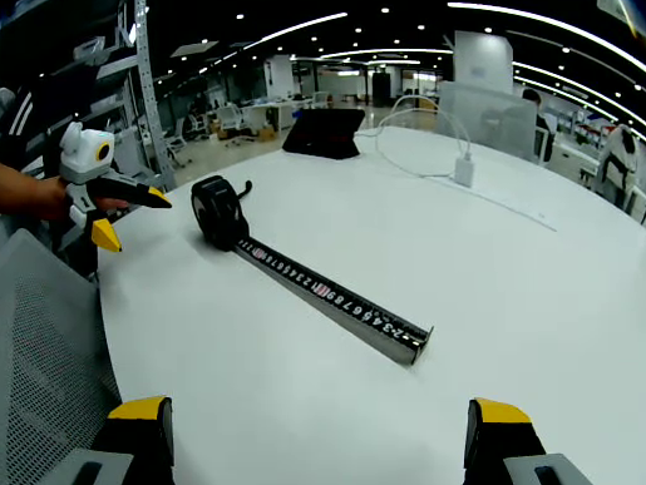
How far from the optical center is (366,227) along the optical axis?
0.334 metres

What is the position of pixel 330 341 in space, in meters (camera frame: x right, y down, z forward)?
(0.006, 0.077, 0.196)

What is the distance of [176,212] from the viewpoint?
44.7 centimetres

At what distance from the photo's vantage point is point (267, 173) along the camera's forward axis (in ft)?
1.815

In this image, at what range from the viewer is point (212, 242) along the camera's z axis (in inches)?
12.97

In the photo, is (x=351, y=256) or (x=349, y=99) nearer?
(x=351, y=256)

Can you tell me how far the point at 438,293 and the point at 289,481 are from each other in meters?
0.200

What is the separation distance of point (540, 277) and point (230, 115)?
4.991 meters

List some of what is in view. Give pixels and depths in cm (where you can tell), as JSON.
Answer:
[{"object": "tablet", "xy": [324, 132], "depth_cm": 65.5}, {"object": "charger", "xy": [464, 171], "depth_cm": 45.0}, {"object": "black tape measure", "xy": [220, 209], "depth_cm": 29.5}, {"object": "grey mesh chair", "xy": [3, 366]}]

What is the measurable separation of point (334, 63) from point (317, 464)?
6.765 metres

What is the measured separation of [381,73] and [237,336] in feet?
21.056

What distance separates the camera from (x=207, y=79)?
4.791 metres

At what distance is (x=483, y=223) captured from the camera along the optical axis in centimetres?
33.1

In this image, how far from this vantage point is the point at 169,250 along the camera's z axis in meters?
0.334

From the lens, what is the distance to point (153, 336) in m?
0.204

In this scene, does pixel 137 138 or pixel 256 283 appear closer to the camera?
pixel 256 283

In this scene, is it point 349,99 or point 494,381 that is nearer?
point 494,381

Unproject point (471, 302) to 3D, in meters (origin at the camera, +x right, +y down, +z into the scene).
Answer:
(0.138, 0.053, 0.216)
